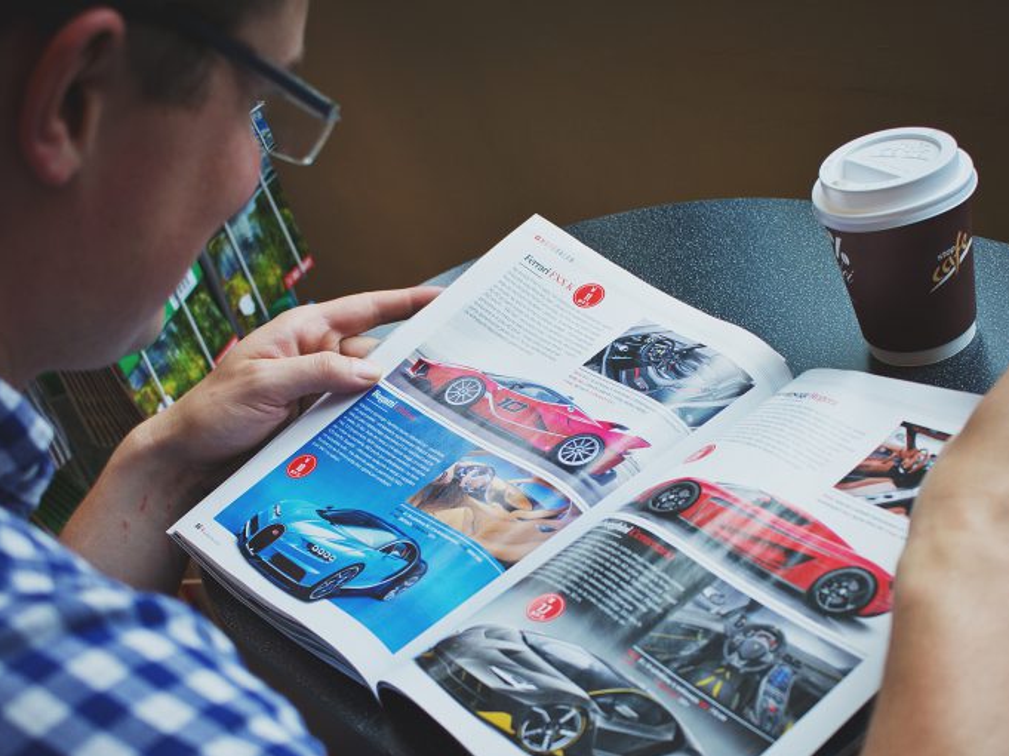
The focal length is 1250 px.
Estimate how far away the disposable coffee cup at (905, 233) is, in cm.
81.0
